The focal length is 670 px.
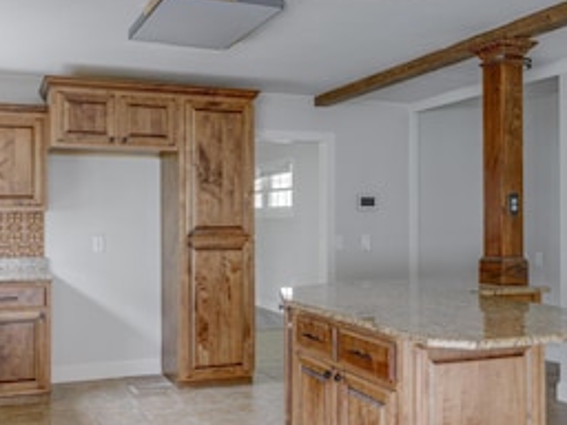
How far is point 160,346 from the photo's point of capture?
529 cm

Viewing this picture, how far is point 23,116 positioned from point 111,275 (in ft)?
4.61

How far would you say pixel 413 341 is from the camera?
2.39 metres

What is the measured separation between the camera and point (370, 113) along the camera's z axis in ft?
19.9

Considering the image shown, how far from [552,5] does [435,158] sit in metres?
2.90

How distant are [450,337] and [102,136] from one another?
9.99 ft

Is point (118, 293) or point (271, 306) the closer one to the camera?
point (118, 293)

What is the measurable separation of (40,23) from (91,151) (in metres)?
1.47

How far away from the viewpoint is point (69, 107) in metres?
4.46

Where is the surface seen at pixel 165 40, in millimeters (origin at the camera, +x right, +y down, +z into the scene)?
(-668, -956, 3710)

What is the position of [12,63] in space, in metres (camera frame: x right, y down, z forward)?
(-1.85, -1.02, 4.44)

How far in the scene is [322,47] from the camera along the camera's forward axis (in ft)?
13.9

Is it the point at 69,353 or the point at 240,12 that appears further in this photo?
the point at 69,353

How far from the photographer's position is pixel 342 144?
593 cm

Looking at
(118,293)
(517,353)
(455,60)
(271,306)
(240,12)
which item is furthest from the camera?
(271,306)

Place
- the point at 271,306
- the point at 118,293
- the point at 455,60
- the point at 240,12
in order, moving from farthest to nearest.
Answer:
the point at 271,306
the point at 118,293
the point at 455,60
the point at 240,12

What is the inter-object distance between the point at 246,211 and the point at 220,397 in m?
1.34

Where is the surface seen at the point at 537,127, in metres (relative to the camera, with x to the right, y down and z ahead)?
(2.34, -0.79, 6.49)

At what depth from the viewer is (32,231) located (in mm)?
4868

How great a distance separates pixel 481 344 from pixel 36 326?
313 centimetres

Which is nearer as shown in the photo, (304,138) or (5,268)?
(5,268)

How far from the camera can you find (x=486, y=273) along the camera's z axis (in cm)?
399

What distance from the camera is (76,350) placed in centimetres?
504
